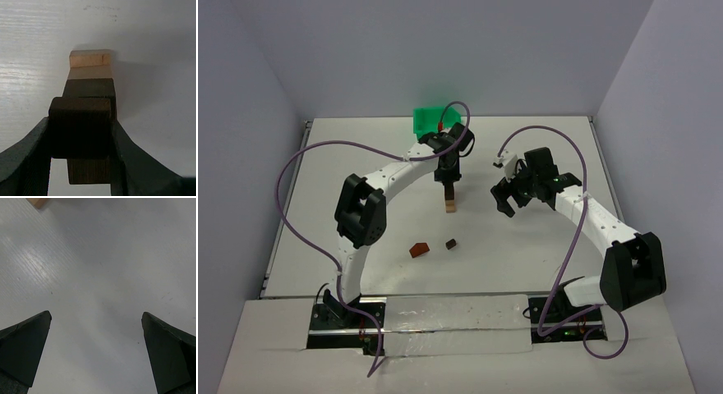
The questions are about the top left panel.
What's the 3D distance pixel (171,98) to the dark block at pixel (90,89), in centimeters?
9.4 cm
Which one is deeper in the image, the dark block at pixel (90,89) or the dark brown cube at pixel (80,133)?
the dark block
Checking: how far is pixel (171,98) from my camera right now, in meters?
0.233 m
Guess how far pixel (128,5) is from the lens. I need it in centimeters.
20.3 cm
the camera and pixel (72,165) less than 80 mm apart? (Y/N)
N
